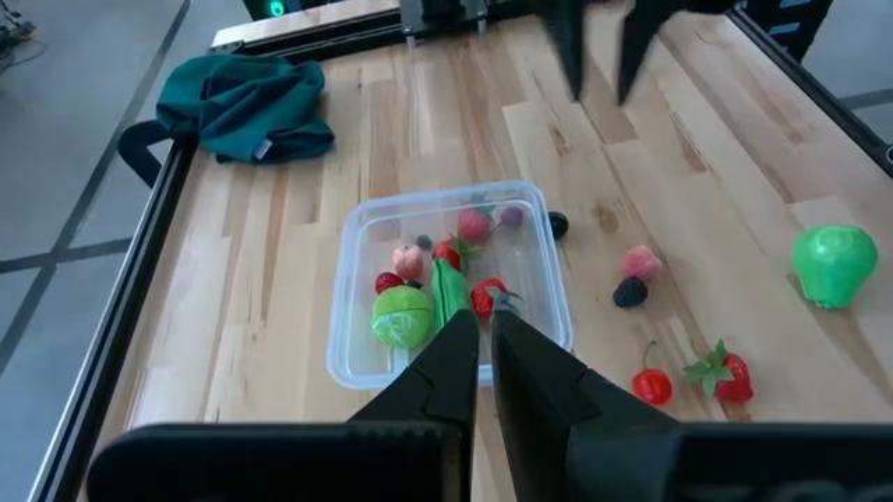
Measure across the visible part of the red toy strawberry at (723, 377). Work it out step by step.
Actual span ~ 3.4 cm
Edge pixels: (707, 394), (742, 359)
Span in the image = sqrt((742 - 707)**2 + (394 - 359)**2) = 49 px
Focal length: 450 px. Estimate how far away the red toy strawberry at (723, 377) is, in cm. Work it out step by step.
Depth = focal length * actual span / span in the image = 450 * 3.4 / 49 = 31.2 cm
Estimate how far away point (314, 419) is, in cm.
35.8
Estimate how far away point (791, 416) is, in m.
0.31
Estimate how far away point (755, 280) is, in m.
0.37
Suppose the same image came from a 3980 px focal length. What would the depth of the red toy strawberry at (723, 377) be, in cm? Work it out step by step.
Depth = focal length * actual span / span in the image = 3980 * 3.4 / 49 = 276.2 cm
